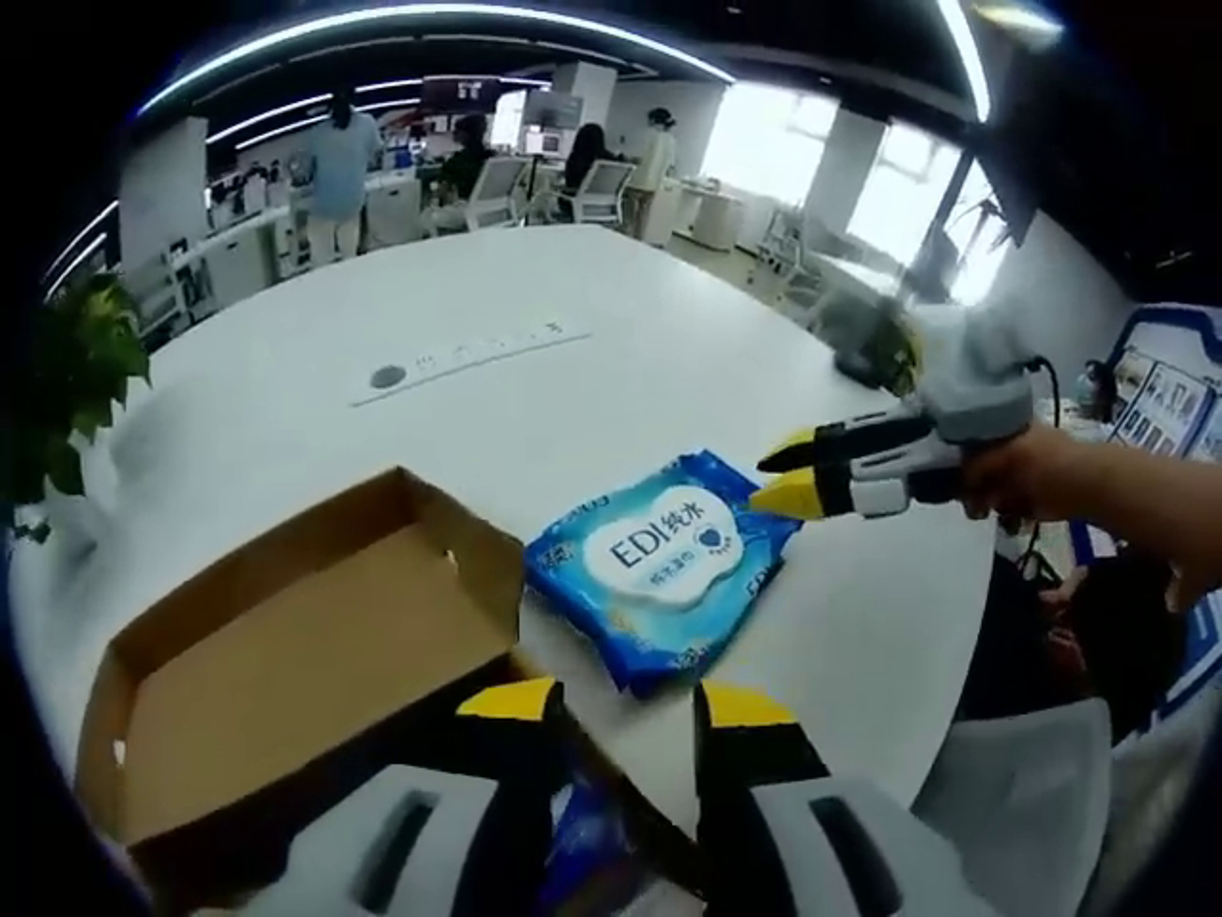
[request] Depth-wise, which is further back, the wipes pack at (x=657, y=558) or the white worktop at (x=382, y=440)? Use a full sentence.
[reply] Ranking the wipes pack at (x=657, y=558) and the white worktop at (x=382, y=440) by depth, the farther comes out as the white worktop.
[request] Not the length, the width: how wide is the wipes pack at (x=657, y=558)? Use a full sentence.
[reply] Side to side, the width of the wipes pack at (x=657, y=558) is about 11.7 centimeters.
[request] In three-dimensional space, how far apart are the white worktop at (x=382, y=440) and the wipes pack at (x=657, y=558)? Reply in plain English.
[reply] Straight-line distance, the white worktop at (x=382, y=440) to the wipes pack at (x=657, y=558): 25.4 centimeters.
